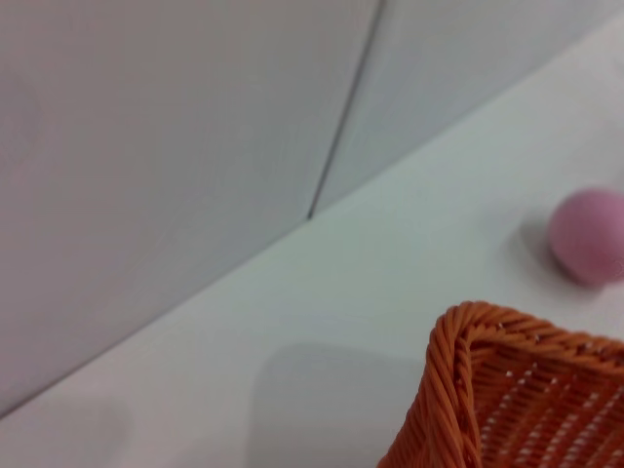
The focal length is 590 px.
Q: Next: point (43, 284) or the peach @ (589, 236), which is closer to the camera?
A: Point (43, 284).
